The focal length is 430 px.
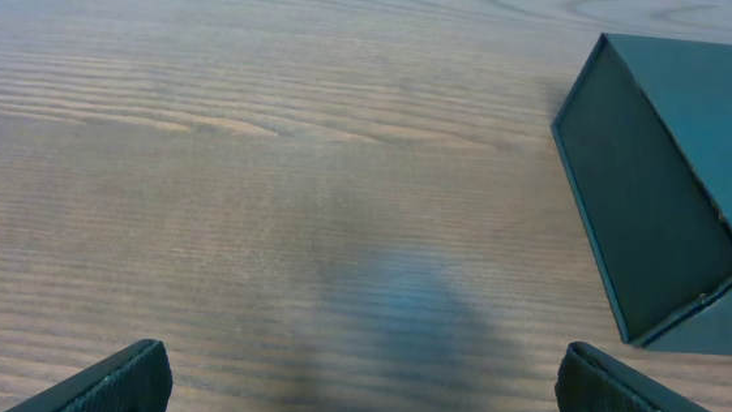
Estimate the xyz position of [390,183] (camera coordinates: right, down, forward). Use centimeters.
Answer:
(1.6, -1.5, 28.6)

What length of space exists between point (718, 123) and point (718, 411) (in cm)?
14.6

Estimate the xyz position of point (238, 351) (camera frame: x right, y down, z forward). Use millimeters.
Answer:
(-63, 72, 206)

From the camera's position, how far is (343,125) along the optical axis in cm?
31.7

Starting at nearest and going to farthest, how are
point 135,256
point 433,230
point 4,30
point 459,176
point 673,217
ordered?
point 673,217 → point 135,256 → point 433,230 → point 459,176 → point 4,30

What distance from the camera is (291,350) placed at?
209 mm

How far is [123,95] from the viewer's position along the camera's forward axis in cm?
31.7

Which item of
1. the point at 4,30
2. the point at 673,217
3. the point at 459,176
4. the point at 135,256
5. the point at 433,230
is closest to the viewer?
the point at 673,217

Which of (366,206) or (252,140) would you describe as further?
(252,140)

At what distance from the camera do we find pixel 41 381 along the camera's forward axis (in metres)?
0.189

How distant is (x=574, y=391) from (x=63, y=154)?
12.42 inches

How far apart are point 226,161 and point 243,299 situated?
0.104 metres

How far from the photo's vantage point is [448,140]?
31.9 centimetres

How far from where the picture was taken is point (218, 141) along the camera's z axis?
29.5cm

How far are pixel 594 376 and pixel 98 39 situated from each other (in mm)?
427

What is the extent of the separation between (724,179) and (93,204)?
33.2 centimetres

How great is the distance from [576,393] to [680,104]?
20.6 cm

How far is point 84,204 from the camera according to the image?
0.252 metres

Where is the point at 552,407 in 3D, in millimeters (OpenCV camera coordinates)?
(91, 98, 203)

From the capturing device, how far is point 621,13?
0.485 meters

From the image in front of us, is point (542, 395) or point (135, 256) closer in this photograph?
point (542, 395)

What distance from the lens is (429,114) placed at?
336 mm

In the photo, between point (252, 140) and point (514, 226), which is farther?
point (252, 140)
